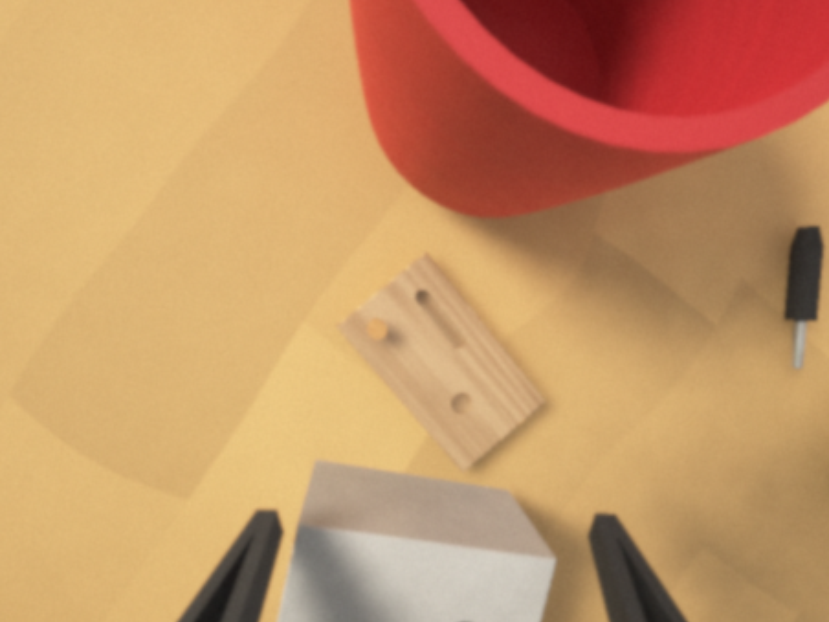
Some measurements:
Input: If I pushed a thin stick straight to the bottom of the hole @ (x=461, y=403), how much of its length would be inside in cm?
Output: 0.3
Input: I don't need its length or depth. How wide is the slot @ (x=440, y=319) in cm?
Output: 0.5
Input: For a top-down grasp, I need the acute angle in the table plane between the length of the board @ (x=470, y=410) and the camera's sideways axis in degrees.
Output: 50
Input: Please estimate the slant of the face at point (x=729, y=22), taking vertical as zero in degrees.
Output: 1
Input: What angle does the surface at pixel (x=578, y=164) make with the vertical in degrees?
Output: 0
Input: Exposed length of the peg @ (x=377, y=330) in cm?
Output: 0.8
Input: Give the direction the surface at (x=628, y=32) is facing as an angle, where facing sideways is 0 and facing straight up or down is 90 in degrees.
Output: 4
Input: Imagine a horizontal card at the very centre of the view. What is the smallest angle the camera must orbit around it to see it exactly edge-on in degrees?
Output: 84
